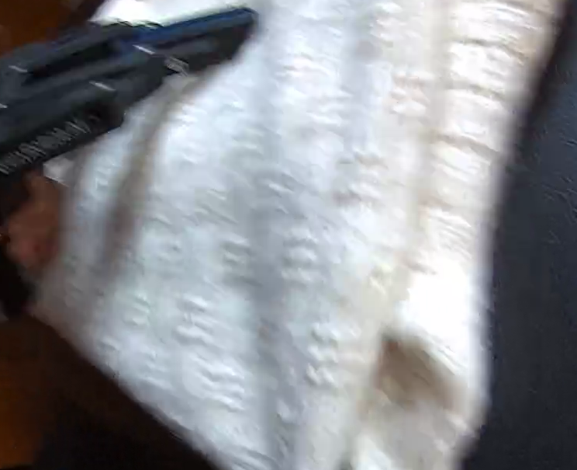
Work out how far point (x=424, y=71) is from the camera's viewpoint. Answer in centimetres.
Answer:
Roughly 13.8 centimetres from the viewpoint.
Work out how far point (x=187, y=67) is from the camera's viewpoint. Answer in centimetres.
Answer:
Roughly 19.7 centimetres from the viewpoint.
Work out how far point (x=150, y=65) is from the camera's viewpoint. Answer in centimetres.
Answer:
Roughly 18.5 centimetres from the viewpoint.
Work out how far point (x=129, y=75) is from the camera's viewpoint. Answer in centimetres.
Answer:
Roughly 18.1 centimetres from the viewpoint.
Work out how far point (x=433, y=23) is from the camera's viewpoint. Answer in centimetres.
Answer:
Roughly 14.3 centimetres from the viewpoint.
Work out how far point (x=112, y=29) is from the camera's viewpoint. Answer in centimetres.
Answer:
Roughly 18.8 centimetres from the viewpoint.
